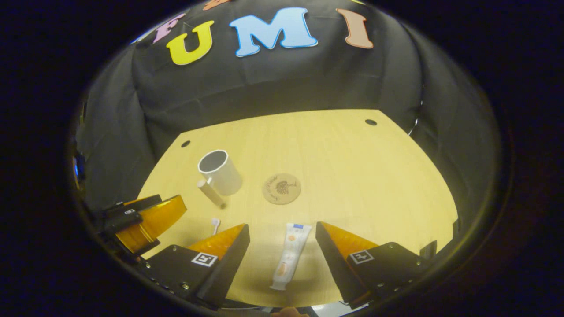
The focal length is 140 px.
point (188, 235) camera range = 10.1 inches
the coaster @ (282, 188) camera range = 13.5 inches
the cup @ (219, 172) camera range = 11.0 inches
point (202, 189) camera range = 9.5 inches
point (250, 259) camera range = 8.6 inches
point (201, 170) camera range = 11.3 inches
